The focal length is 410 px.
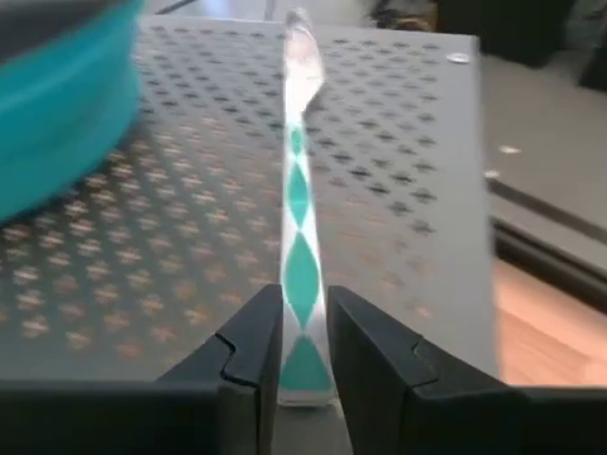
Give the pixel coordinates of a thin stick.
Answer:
(296, 190)

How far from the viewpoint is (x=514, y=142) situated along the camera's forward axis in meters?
1.711

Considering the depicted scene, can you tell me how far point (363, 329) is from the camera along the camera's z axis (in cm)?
8.0

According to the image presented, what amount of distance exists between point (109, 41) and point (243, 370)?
11.0 centimetres

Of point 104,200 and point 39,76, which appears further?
point 104,200

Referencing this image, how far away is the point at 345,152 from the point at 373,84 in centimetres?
5.0

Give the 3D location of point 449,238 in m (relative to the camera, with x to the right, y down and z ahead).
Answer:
(0.048, 0.004, 0.139)

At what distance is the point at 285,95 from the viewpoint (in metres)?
0.187

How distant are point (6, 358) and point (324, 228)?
104mm

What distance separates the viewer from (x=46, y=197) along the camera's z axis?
0.455ft

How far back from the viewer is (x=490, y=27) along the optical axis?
1973mm

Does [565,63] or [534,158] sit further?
[565,63]

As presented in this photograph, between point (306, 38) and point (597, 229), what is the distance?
61.90 inches

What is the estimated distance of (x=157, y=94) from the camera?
19.2 centimetres

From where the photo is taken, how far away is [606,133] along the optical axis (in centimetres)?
174.4

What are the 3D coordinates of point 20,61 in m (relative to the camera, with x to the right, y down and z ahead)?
(-0.068, -0.040, 0.094)

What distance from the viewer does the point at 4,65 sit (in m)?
0.090

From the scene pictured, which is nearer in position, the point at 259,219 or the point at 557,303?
the point at 259,219
